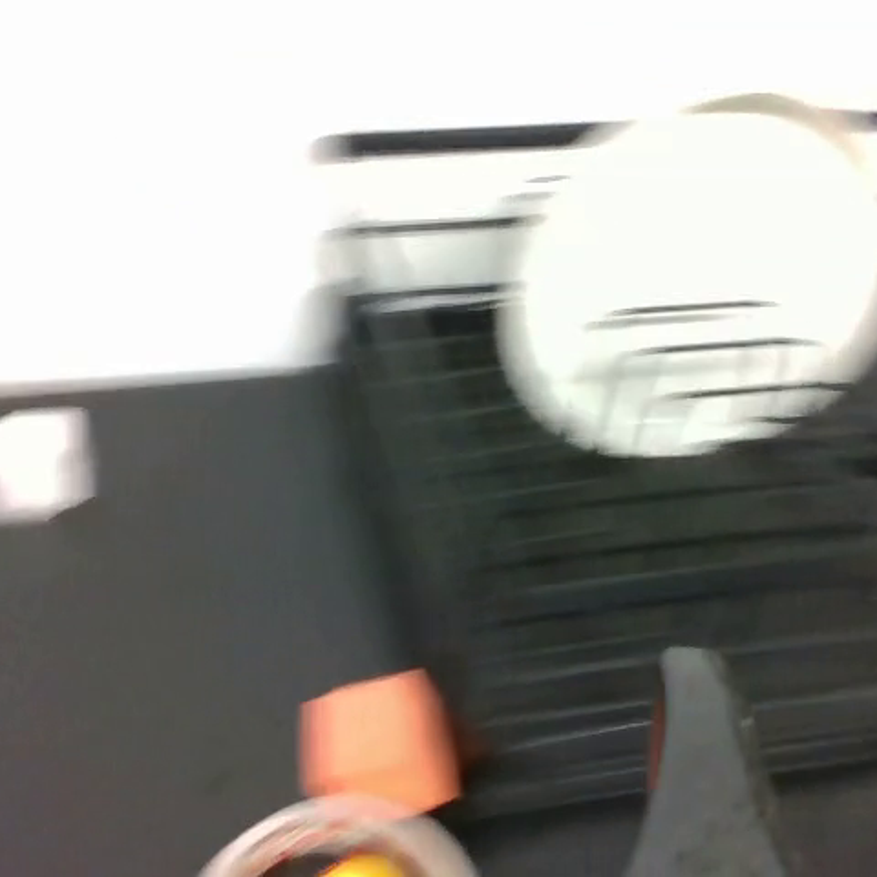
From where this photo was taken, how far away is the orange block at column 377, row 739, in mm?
420 mm
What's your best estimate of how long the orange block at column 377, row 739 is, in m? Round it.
0.06 m
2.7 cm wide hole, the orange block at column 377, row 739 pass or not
no
